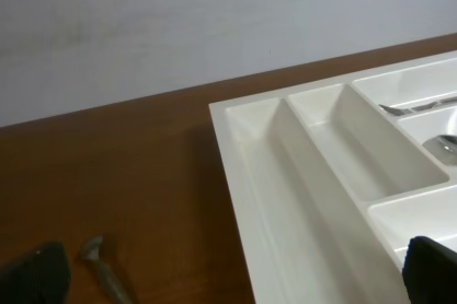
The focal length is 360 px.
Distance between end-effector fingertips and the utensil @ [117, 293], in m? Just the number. 0.231
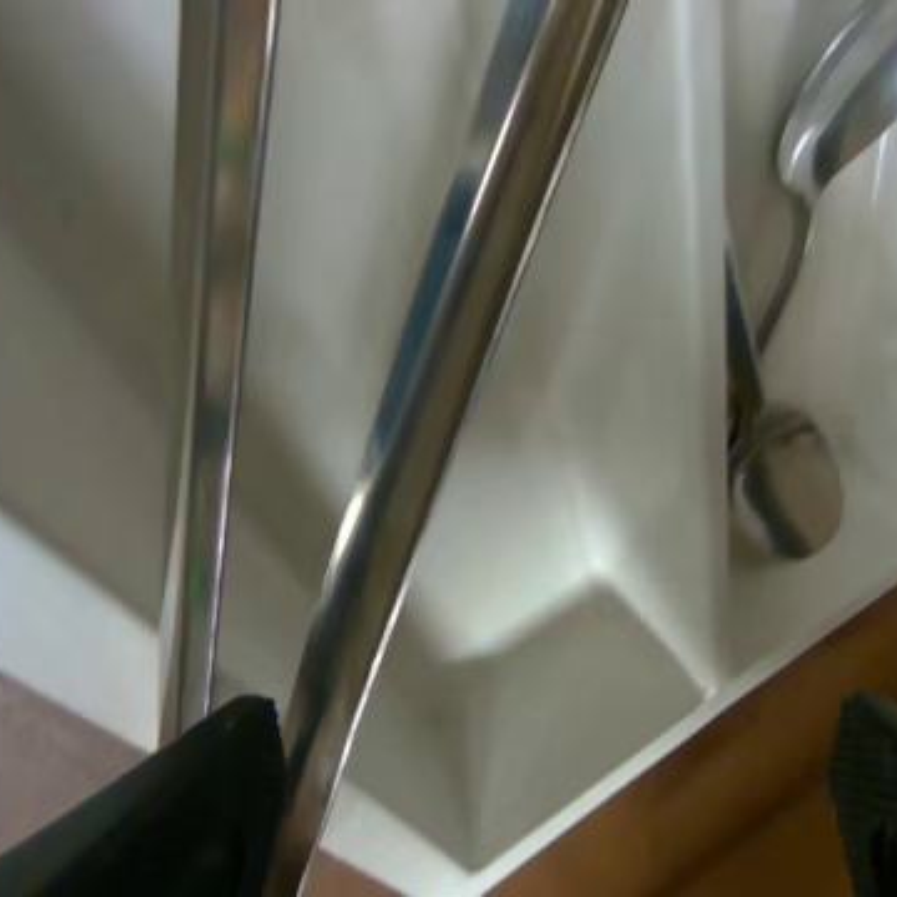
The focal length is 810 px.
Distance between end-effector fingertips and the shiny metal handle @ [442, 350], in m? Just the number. 0.047
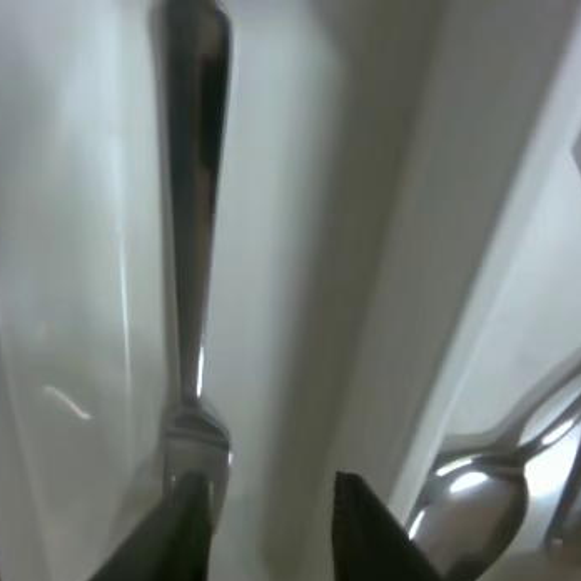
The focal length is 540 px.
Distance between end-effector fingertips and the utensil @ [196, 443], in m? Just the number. 0.105
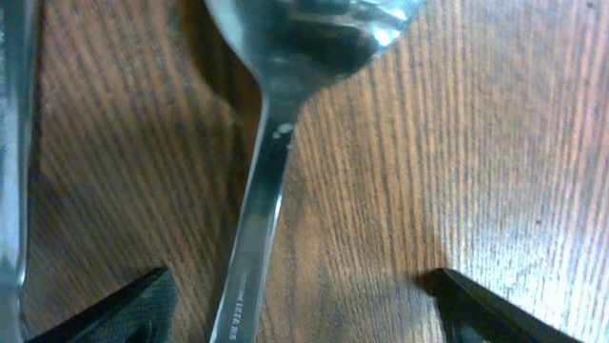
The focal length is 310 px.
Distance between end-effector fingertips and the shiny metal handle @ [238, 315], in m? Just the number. 0.023
